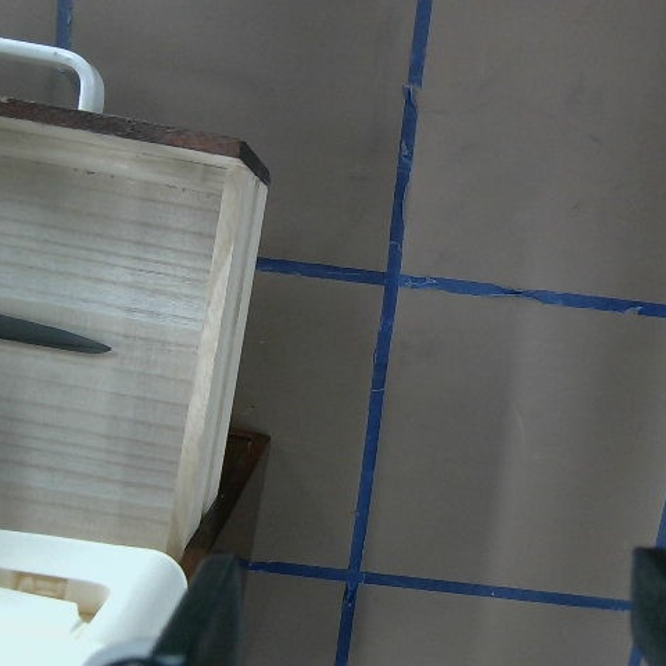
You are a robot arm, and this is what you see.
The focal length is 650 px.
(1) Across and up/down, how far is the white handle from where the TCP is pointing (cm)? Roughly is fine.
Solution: left by 16 cm; up by 16 cm
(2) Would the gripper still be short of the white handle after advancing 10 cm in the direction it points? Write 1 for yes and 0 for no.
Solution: 1
